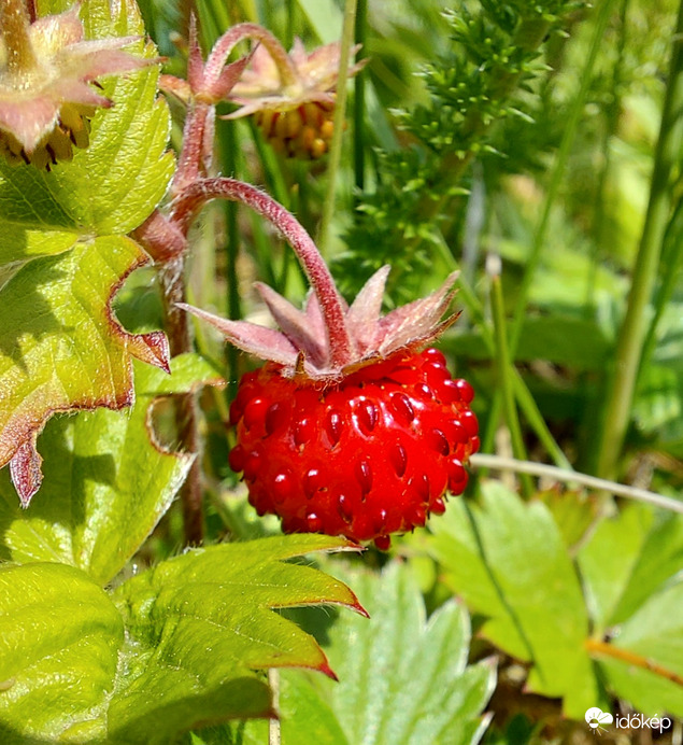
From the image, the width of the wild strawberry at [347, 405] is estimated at 1.1 centimetres.
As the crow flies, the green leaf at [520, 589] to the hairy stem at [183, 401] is 2.6 centimetres.
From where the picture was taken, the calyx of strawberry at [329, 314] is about 6.3 centimetres away.
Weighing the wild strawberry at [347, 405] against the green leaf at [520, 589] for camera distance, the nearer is the wild strawberry.
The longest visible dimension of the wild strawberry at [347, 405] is 1.8 centimetres.
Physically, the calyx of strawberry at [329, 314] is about 1.3 centimetres in length.
